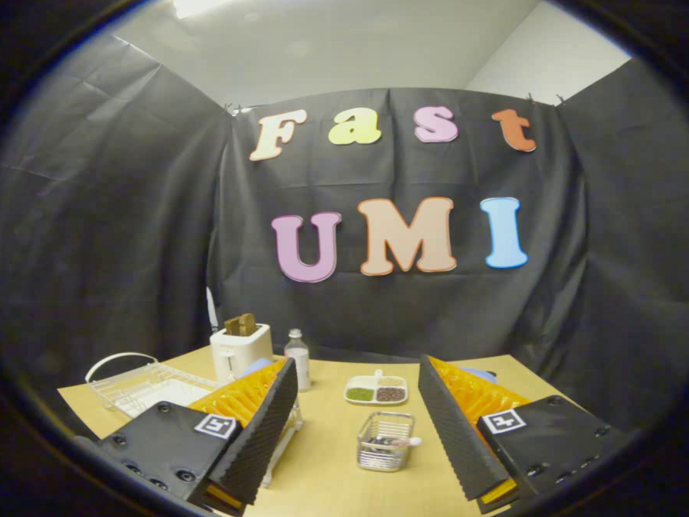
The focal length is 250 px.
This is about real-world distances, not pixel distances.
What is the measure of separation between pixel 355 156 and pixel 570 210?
36.89 inches

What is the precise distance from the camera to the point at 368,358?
896 mm

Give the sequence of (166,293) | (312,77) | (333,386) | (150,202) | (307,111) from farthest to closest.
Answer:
1. (312,77)
2. (307,111)
3. (166,293)
4. (150,202)
5. (333,386)

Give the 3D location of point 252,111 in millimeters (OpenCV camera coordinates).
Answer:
(-535, -945, 1126)

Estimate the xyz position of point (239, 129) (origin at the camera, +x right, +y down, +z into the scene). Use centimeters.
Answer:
(-56.3, -76.8, 108.2)

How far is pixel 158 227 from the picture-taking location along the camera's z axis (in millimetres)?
773

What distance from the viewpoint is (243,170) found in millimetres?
1063

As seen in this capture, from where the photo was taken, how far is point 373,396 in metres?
0.52

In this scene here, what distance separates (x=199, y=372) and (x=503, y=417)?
2.669ft

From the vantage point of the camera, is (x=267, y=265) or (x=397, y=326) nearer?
(x=397, y=326)

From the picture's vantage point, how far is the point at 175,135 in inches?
30.15

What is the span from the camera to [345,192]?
96.8cm

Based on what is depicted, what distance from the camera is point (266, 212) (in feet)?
3.42

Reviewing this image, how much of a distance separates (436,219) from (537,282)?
0.47 metres

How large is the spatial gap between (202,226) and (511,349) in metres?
1.38

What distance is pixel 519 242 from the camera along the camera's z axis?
0.77 meters

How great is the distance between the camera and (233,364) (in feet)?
1.75

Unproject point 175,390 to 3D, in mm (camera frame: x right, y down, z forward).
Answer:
(-442, 381, 452)

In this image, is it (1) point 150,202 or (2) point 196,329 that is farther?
(2) point 196,329

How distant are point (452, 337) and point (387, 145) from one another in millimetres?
903

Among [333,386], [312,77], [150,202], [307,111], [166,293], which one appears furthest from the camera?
[312,77]

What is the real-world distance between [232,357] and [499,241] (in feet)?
3.09
